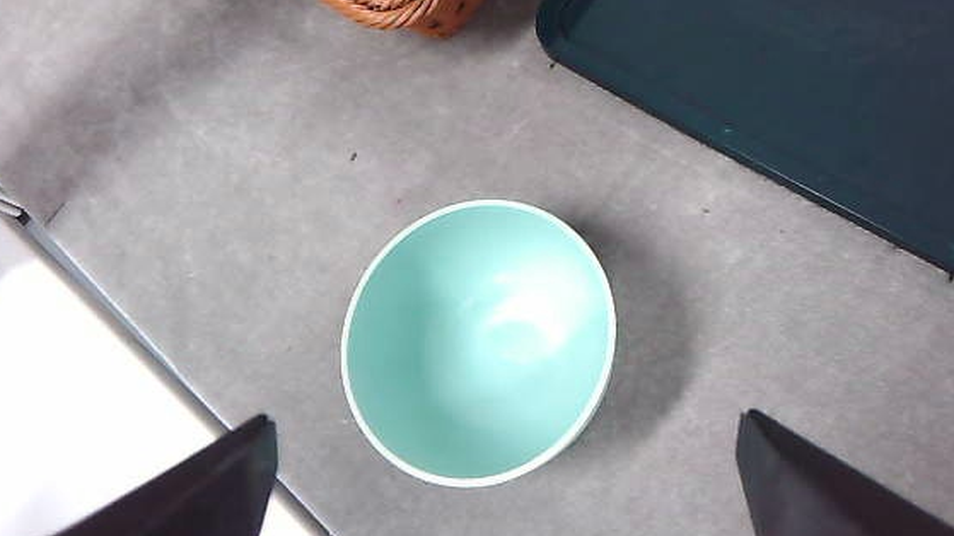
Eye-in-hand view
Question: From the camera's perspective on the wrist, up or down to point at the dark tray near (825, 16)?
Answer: Up.

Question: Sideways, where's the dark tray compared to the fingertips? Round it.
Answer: 6 inches right.

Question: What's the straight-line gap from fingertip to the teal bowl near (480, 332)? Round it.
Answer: About 10 inches.

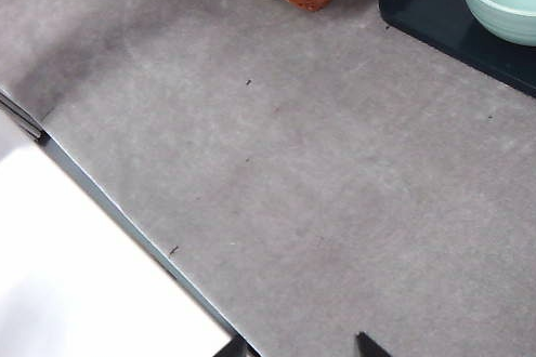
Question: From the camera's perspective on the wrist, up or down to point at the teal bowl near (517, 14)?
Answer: Up.

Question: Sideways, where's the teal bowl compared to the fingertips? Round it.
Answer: 5 inches right.

